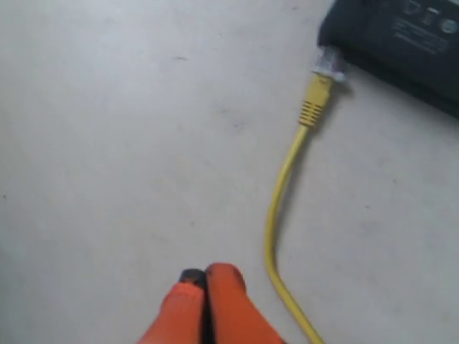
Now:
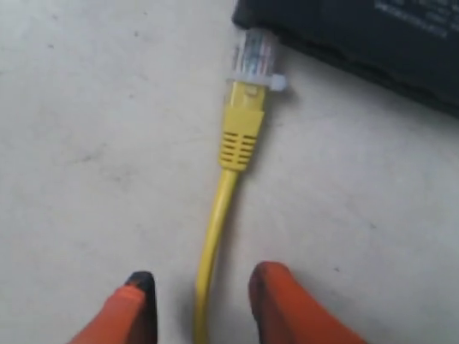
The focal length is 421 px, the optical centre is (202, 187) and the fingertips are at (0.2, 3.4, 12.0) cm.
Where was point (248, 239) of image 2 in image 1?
[309, 175]
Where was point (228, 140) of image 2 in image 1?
[305, 106]
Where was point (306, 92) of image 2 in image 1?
[358, 90]
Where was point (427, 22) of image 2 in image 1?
[424, 45]
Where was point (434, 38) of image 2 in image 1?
[429, 54]
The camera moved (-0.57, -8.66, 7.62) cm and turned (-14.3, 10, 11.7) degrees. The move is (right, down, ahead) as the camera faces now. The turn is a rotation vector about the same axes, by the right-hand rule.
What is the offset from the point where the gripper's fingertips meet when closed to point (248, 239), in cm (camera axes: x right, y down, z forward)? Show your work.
Same point in image 1: (309, 175)
Lens distortion: small
Corrected for the turn = (309, 175) rotated by (14.3, -10, -11.7) degrees = (221, 54)
Parallax in y = 54 - 239 = -185 px
Pixels from centre = 54 - 187 = -133 px
Depth = (focal length × move down - pixels from centre × move ahead) / parallax = (421 × (-8.66) - (-133) × 7.62) / (-185) = (-3645.86 - (-1013.46)) / (-185) = -2632.4 / (-185) = 14.2 cm
Right of the camera = (x - centre x) × depth / focal length = (248 - 202) × 14.2 / 421 = 1.6 cm
Down from the camera = (y - centre y) × depth / focal length = (239 - 187) × 14.2 / 421 = 1.8 cm
Offset = (right, down, depth) - fingertips = (1.6, 1.8, 14.2) - (0.2, 3.4, 12.0) = (1.4, -1.6, 2.2) cm
Is that point where the fingertips would close? no
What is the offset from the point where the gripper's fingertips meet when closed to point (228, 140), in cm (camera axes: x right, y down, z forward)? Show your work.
Same point in image 1: (305, 106)
Lens distortion: small
Corrected for the turn = (305, 106) rotated by (14.3, -10, -11.7) degrees = (205, -21)
Parallax in y = -21 - 140 = -161 px
Pixels from centre = -21 - 187 = -208 px
Depth = (focal length × move down - pixels from centre × move ahead) / parallax = (421 × (-8.66) - (-208) × 7.62) / (-161) = (-3645.86 - (-1584.96)) / (-161) = -2060.9 / (-161) = 12.8 cm
Right of the camera = (x - centre x) × depth / focal length = (228 - 202) × 12.8 / 421 = 0.8 cm
Down from the camera = (y - centre y) × depth / focal length = (140 - 187) × 12.8 / 421 = -1.4 cm
Offset = (right, down, depth) - fingertips = (0.8, -1.4, 12.8) - (0.2, 3.4, 12.0) = (0.6, -4.8, 0.8) cm
Is that point where the fingertips would close? no
